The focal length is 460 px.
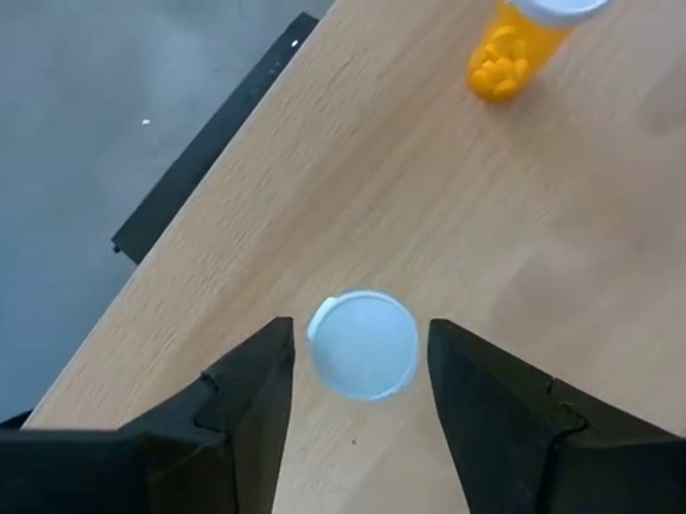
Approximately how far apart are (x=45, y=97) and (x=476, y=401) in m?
1.054

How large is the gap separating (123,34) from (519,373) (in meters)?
1.008

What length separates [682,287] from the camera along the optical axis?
0.544ft

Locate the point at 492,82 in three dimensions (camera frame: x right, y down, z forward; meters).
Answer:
(0.052, -0.061, 0.164)

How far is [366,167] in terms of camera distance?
172 mm

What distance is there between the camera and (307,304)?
0.171 metres

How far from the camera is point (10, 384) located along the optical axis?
2.816 ft

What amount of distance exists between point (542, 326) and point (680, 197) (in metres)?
0.067

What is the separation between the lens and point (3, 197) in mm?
871

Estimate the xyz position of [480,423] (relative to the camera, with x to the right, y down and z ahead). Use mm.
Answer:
(24, 29, 80)

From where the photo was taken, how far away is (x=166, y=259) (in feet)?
0.574

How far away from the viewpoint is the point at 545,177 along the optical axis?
0.555 ft

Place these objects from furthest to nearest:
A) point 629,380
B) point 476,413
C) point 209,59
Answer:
point 209,59
point 629,380
point 476,413

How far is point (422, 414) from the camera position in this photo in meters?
0.168

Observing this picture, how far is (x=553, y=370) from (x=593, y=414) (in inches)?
4.38

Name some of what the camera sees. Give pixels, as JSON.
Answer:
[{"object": "white-capped green bottle", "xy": [363, 343]}]

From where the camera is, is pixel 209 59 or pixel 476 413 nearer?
pixel 476 413

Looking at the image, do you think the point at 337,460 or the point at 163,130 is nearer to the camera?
the point at 337,460
